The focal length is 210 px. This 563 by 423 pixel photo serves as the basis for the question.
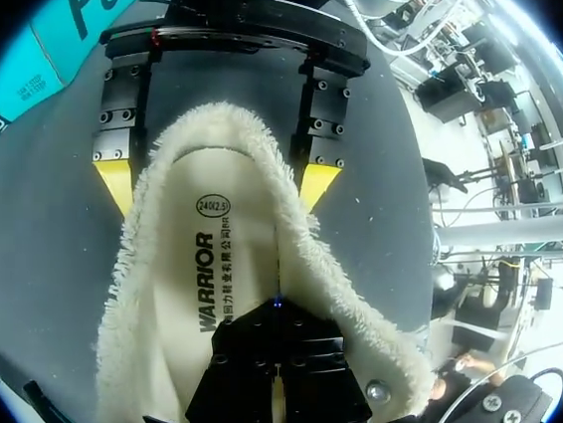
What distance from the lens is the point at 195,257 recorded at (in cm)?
9.0

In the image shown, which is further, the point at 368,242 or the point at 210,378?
the point at 368,242

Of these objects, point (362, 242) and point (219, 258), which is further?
point (362, 242)

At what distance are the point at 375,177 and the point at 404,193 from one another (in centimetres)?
5.2

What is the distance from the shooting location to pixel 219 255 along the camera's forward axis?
0.302 feet

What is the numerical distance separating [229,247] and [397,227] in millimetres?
194

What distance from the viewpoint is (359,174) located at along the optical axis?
199 mm

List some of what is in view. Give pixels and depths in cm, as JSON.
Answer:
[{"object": "printed insole", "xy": [215, 270], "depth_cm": 9.1}]

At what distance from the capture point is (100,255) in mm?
106

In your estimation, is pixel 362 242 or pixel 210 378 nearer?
pixel 210 378

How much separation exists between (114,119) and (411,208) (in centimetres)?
29.5

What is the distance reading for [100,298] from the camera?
97 mm

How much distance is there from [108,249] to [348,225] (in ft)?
0.653

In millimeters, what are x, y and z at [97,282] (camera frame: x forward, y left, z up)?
(99, 128, -49)

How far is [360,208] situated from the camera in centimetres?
19.4

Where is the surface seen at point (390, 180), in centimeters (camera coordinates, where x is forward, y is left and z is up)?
(21.5, -12.4, 3.6)

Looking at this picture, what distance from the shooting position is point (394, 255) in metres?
0.203

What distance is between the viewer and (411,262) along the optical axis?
0.212m
